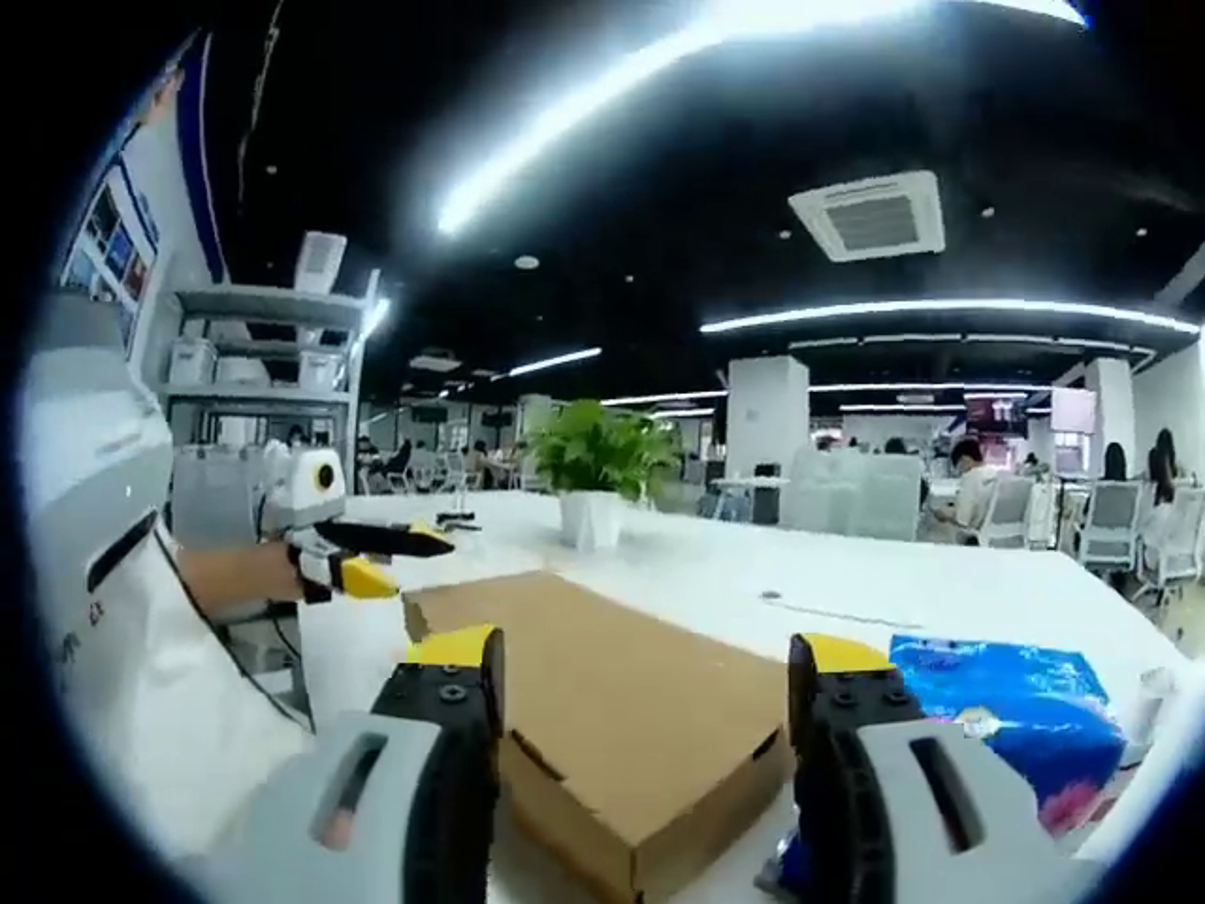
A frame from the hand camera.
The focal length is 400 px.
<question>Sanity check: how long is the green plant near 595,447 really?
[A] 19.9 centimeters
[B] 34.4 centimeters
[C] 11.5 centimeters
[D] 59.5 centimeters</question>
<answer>B</answer>
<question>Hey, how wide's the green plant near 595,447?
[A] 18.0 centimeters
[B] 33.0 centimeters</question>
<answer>A</answer>
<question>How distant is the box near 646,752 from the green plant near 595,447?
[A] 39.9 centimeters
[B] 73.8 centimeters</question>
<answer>B</answer>
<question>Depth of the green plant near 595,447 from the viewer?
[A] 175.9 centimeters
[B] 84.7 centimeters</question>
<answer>B</answer>
